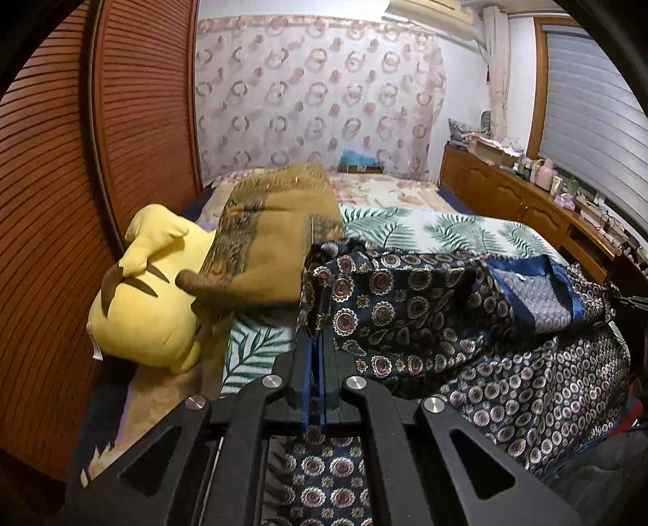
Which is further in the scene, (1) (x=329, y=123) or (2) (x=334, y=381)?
(1) (x=329, y=123)

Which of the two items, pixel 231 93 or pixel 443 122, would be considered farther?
pixel 443 122

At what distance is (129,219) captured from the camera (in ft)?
1.923

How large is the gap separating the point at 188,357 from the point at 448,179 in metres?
2.476

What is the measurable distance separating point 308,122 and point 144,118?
1535 mm

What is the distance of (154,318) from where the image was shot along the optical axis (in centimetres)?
35.4

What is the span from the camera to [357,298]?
0.136 meters

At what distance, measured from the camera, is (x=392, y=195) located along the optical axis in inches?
49.47

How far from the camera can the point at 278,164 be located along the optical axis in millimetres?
2013

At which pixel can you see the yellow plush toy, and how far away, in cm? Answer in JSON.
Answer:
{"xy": [146, 300], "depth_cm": 35.9}

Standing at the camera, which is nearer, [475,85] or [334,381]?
[334,381]

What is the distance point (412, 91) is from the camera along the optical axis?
1.653m

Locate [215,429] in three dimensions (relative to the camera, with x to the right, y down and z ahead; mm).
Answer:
(-30, 46, 58)

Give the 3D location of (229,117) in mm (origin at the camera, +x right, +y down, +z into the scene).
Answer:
(-736, -1291, 1708)

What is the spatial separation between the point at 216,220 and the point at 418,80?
210.8 cm

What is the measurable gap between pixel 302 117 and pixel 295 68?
0.460 meters

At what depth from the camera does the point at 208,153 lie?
186.9 centimetres

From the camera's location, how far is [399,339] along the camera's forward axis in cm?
14.3
